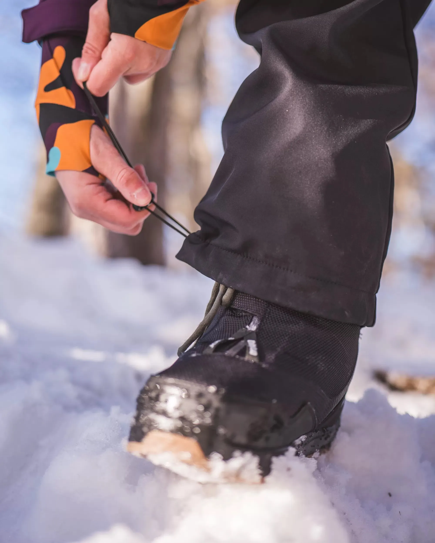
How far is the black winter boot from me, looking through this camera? Approx. 646mm
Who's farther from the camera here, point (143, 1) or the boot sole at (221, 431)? Point (143, 1)
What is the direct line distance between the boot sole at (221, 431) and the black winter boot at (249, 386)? Approx. 54mm
